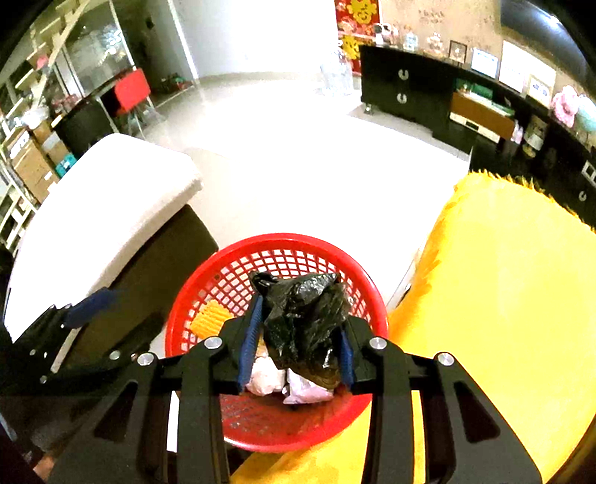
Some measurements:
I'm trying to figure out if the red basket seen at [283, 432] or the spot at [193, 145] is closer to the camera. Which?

The red basket seen at [283, 432].

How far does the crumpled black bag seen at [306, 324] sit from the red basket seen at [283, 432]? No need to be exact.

0.14 m.

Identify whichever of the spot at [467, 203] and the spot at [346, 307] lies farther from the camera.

The spot at [467, 203].

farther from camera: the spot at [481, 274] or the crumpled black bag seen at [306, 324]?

The spot at [481, 274].

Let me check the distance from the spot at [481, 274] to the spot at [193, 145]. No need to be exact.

1.56 m.

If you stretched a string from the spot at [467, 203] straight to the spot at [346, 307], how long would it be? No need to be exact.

0.27 m.

